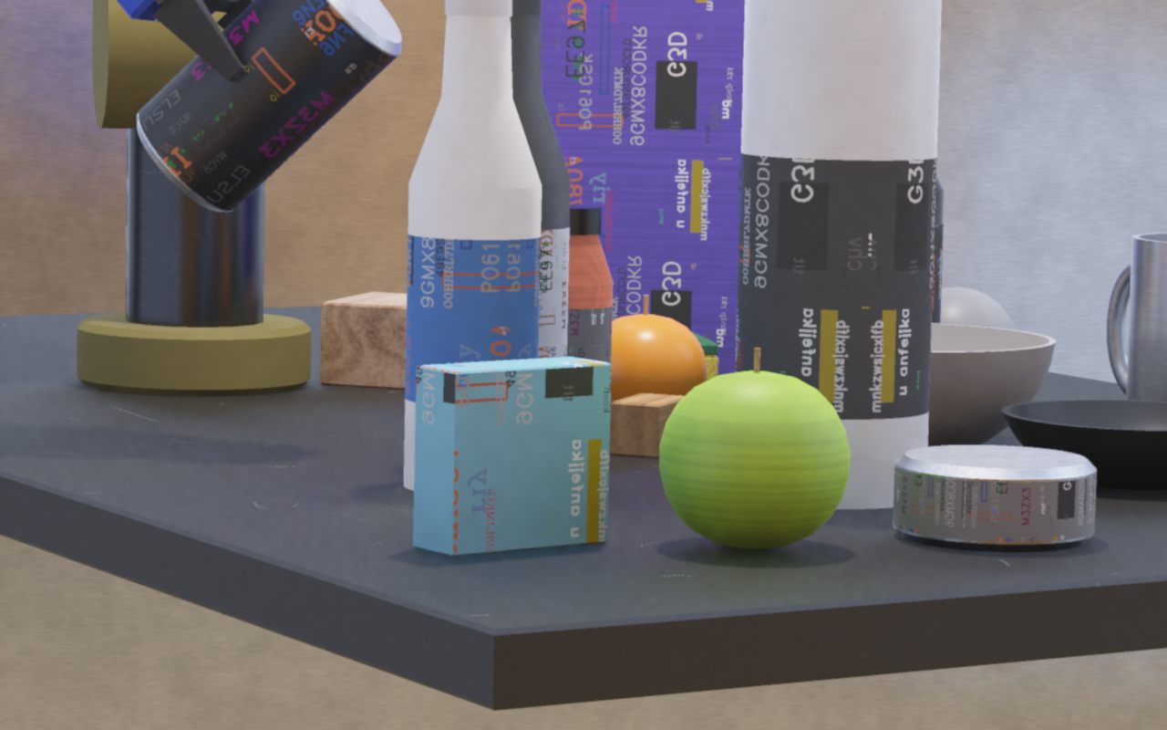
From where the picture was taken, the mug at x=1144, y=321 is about 1.9 m away.
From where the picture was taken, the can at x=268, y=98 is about 1.9 m away.
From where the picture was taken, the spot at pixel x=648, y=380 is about 2.0 m away.
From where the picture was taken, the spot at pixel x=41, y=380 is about 2.2 m away.
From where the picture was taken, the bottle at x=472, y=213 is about 1.8 m away.
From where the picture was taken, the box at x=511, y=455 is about 1.6 m away.
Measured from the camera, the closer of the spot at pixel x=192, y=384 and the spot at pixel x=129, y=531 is the spot at pixel x=129, y=531.
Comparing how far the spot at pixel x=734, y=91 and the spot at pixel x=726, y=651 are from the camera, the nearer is the spot at pixel x=726, y=651.
